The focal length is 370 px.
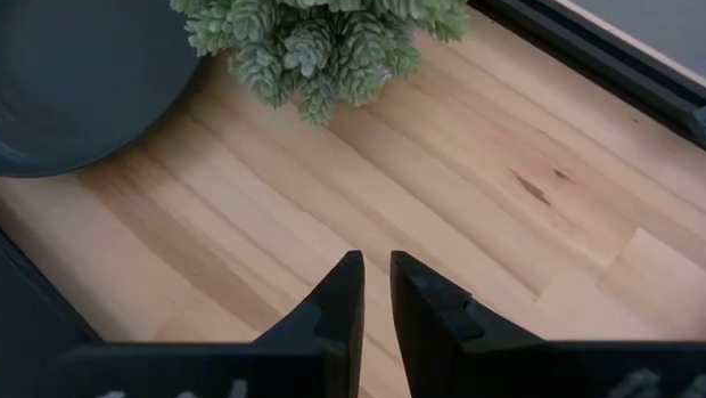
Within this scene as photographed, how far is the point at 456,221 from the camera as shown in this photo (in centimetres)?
24.7

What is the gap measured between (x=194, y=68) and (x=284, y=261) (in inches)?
5.67

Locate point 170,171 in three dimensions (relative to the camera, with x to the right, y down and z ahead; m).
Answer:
(-0.136, -0.020, 0.271)

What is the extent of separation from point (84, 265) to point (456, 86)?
299mm

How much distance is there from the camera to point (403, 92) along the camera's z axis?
26.5cm

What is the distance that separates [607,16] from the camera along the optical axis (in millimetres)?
258

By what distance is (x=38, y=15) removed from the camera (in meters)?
0.30

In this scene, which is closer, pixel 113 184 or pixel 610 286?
pixel 610 286

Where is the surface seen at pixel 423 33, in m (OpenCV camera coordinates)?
(0.051, -0.121, 0.272)

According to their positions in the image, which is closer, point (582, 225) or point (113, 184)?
point (582, 225)

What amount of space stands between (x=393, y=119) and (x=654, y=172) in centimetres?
17.3

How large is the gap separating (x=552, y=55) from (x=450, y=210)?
13.2 cm

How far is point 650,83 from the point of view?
0.784ft

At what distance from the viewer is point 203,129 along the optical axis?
0.27 metres

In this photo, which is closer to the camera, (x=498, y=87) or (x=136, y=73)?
(x=498, y=87)

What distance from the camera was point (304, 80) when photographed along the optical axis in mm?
190

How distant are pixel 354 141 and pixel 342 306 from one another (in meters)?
0.20

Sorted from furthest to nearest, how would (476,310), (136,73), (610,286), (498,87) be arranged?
1. (136,73)
2. (498,87)
3. (610,286)
4. (476,310)

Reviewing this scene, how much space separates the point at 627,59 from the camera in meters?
0.24

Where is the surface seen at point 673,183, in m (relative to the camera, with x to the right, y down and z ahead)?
(0.207, -0.010, 0.240)

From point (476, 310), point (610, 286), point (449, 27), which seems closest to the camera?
point (476, 310)

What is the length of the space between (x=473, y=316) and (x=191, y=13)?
0.19m

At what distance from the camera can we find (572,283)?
9.20 inches
